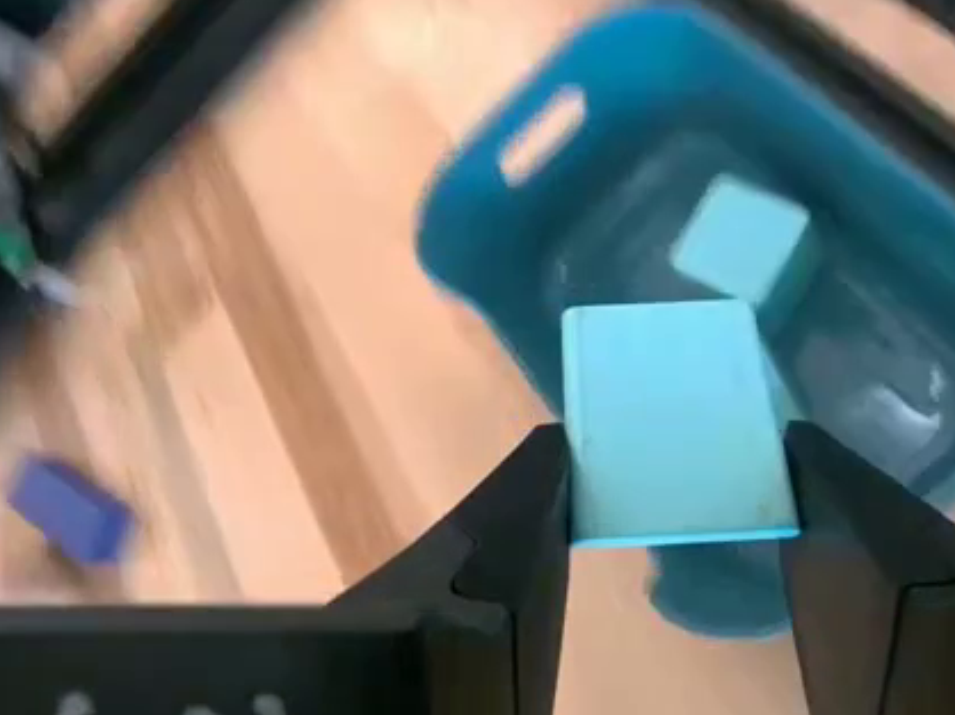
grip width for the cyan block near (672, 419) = 0.03 m
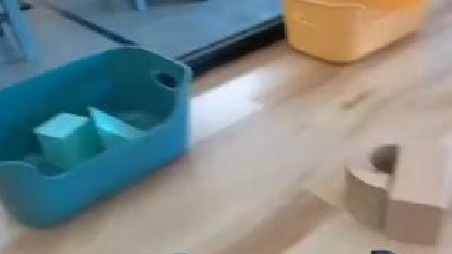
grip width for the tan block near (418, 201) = 0.03 m
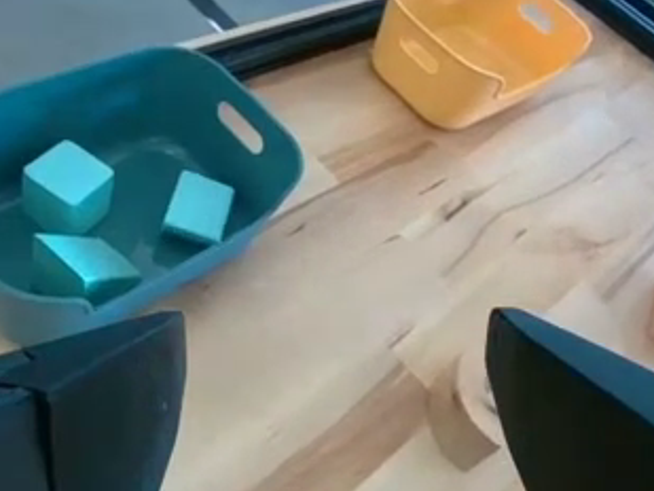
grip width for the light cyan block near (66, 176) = 0.04 m
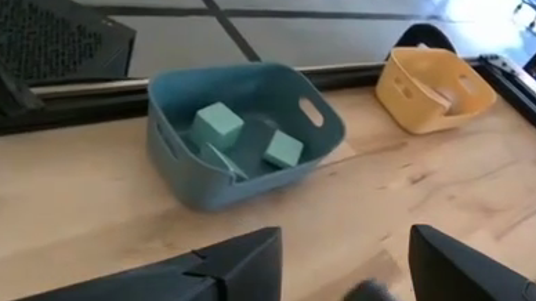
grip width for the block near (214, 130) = 0.04 m
